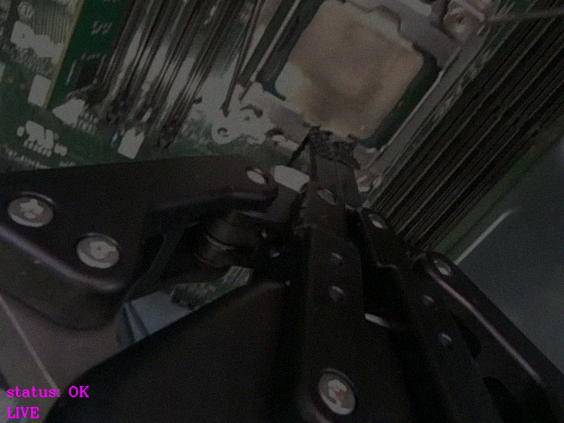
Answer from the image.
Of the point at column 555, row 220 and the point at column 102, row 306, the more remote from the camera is the point at column 555, row 220.
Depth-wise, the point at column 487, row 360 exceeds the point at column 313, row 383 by 3.9 centimeters.
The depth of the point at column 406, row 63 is 16.5 centimeters.
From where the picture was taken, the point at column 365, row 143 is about 18.6 centimeters away.
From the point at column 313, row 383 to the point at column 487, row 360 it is 5.7 centimeters.
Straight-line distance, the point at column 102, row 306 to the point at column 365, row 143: 13.8 centimeters.
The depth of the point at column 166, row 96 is 17.9 centimeters.
